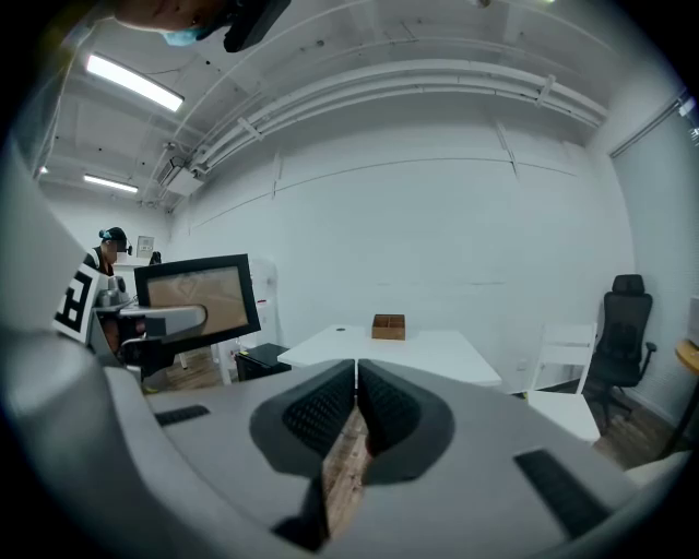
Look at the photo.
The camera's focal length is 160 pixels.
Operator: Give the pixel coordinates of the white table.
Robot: (415, 352)
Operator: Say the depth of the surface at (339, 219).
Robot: approximately 1.48 meters
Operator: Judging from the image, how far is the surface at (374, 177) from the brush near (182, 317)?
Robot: not in this picture
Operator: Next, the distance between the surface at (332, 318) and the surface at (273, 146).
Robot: approximately 2.52 meters
